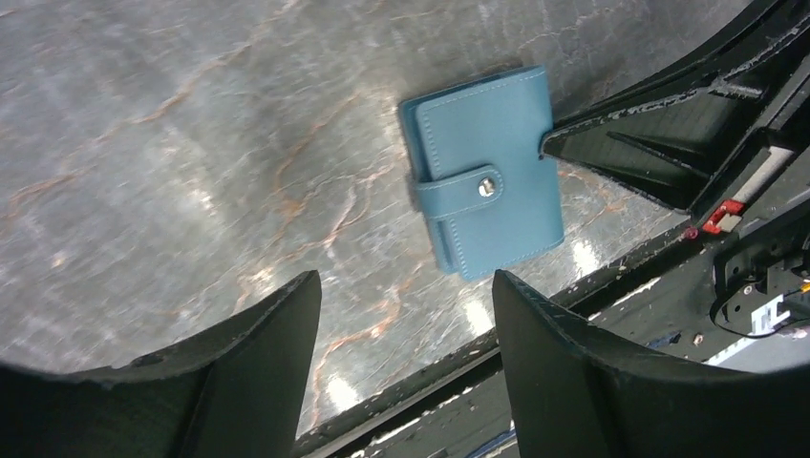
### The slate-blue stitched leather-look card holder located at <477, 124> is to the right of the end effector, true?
Yes.

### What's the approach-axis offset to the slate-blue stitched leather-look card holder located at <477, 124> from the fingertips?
10 cm from the fingertips.

